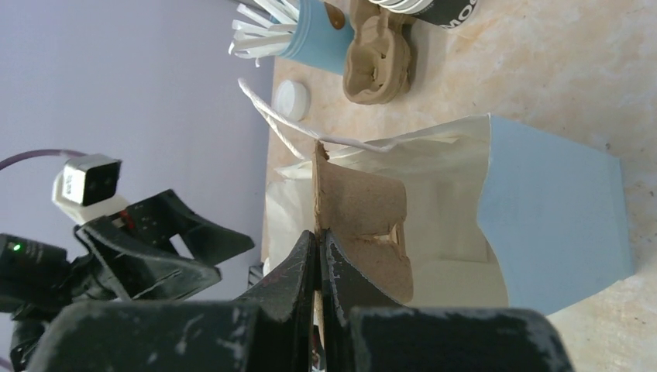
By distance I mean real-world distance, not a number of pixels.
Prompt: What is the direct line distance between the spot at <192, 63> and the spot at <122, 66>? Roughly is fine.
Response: 16 cm

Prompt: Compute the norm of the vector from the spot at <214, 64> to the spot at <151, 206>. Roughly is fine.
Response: 61 cm

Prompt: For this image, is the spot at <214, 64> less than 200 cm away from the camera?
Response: Yep

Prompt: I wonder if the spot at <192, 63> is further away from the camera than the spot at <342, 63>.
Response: Yep

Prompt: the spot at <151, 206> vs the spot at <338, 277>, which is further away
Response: The spot at <151, 206>

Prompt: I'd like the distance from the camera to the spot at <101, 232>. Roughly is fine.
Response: 29 cm

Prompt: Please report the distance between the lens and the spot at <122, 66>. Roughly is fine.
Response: 73 cm

